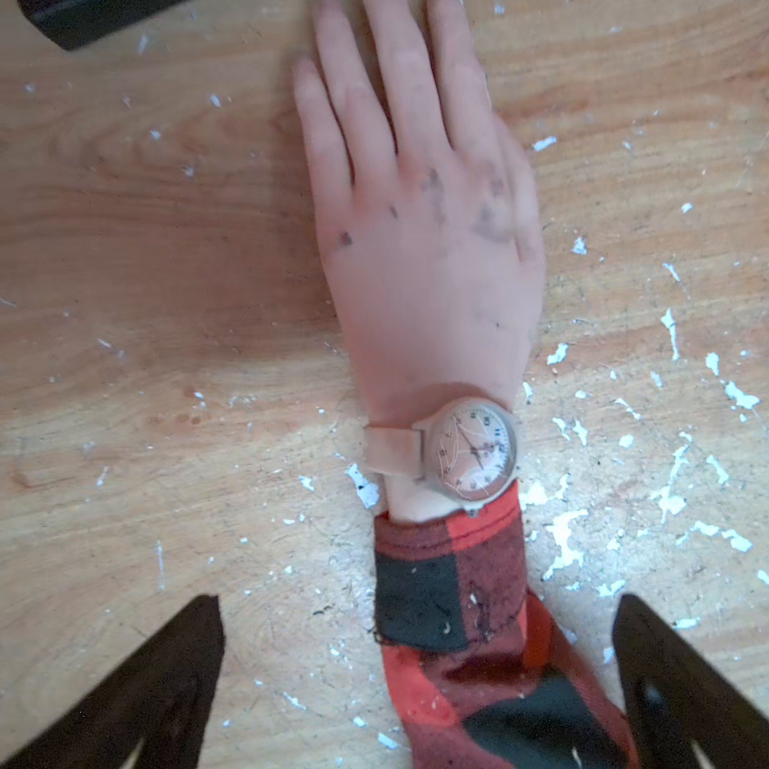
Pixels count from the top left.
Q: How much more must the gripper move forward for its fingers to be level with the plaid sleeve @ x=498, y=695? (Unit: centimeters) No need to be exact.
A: 2 cm
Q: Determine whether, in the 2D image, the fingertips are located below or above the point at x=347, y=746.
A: above
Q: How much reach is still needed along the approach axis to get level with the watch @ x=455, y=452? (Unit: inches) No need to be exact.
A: 2 in
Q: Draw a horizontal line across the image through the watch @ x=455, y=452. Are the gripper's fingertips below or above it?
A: below
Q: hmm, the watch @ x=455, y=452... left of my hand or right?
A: right
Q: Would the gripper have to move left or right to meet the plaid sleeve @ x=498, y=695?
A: right
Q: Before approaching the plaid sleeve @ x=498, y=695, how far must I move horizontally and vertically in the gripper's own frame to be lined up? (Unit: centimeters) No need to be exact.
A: 3 cm to the right, 7 cm down
